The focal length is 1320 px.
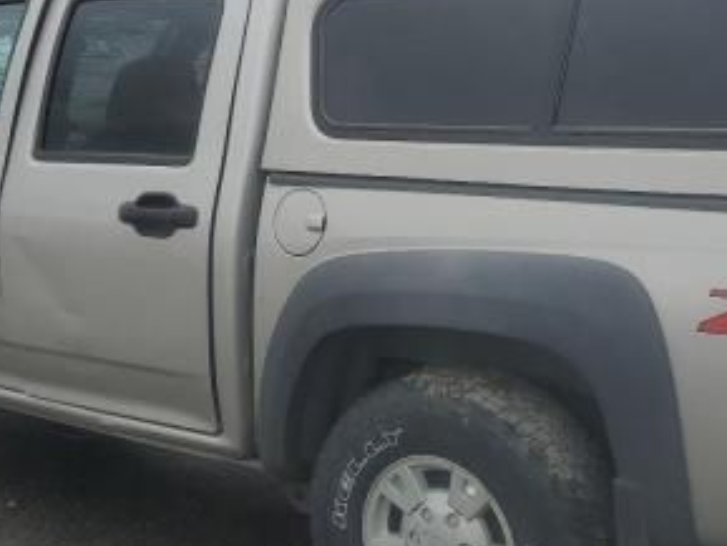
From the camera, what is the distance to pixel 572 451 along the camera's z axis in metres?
3.10

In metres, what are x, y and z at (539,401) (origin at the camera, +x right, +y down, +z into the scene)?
(0.43, 0.31, 3.19)

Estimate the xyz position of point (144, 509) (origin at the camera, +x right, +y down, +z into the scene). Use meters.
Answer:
(-0.81, 0.87, 4.87)

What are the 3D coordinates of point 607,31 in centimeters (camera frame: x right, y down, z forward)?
(57, -57, 312)

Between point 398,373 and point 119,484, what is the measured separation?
195cm

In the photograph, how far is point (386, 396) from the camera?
3348 mm

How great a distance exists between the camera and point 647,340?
2.85 metres

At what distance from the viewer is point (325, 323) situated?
3.37 meters

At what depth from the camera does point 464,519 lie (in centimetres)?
326

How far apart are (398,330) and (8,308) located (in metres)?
1.52

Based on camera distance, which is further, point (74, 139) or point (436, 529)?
point (74, 139)

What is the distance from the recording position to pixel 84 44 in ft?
13.8

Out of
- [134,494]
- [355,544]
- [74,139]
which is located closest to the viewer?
[355,544]

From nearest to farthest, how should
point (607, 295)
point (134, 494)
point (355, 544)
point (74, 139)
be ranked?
1. point (607, 295)
2. point (355, 544)
3. point (74, 139)
4. point (134, 494)

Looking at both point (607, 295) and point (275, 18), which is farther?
point (275, 18)

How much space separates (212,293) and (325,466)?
593 mm

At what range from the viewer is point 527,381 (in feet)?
10.7

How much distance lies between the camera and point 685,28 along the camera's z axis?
3000 millimetres

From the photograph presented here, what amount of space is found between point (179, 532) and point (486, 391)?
1.82 metres

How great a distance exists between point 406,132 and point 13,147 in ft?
4.94

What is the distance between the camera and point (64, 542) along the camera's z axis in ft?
14.8

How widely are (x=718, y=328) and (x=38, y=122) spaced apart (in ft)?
7.79
